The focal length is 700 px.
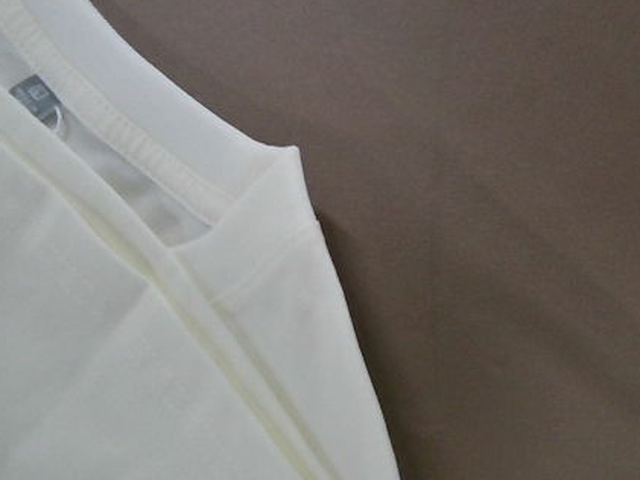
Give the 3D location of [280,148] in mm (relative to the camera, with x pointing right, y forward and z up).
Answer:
(-12, 219, 29)

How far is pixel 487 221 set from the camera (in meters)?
0.209

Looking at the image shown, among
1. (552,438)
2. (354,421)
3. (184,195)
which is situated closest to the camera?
(354,421)

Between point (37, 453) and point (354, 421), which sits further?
point (37, 453)

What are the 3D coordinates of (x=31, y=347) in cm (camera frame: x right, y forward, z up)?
(-9.2, 22.8, -3.4)

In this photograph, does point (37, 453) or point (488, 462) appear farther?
point (37, 453)

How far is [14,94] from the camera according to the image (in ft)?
0.754

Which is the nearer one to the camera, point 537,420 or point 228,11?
point 537,420

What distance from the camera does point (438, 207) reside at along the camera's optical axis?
0.693 feet

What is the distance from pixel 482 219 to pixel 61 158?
13.4 centimetres

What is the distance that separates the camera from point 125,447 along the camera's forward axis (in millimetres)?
217

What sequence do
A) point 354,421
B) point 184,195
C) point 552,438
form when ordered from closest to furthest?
point 354,421, point 552,438, point 184,195

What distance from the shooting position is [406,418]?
20.9 centimetres

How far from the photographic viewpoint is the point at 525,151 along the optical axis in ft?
0.682

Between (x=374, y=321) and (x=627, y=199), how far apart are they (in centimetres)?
8.3

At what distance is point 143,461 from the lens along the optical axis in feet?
0.703

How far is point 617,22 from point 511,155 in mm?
51

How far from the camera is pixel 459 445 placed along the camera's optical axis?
0.677 feet

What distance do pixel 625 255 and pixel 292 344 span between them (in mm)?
100

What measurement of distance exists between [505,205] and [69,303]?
5.51 inches

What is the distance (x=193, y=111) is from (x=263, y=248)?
0.163 ft

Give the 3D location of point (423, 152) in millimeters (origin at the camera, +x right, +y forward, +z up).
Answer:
(31, 213, 27)

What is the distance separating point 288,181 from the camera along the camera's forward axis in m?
0.216
